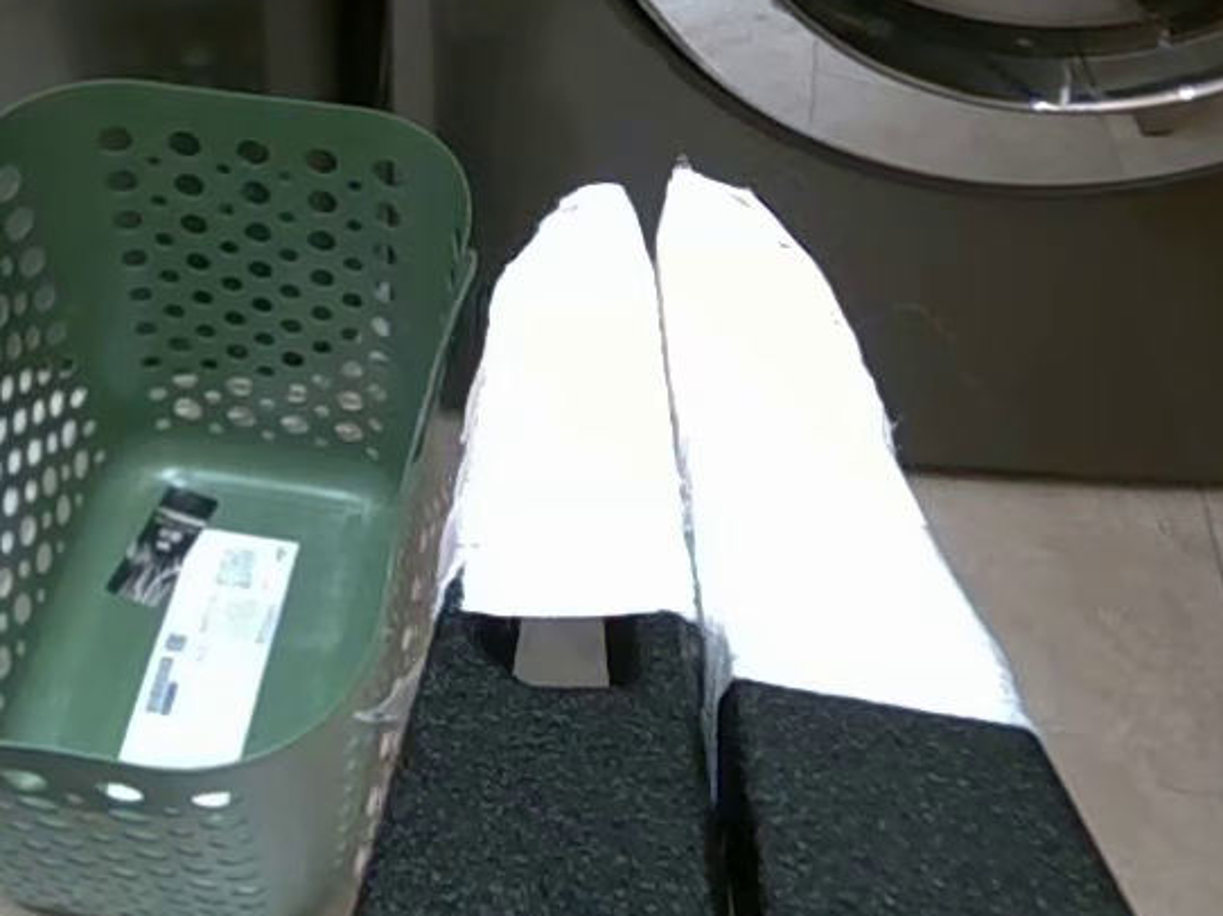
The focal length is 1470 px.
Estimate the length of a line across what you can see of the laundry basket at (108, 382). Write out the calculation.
True size ≈ 44.2 cm
Edges: (43, 911), (146, 84)
Size in pixels = √((146 - 43)² + (911 - 84)²) = 833 px
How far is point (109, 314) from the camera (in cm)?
91.7
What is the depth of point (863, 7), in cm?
75.6
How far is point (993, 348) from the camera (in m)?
0.931
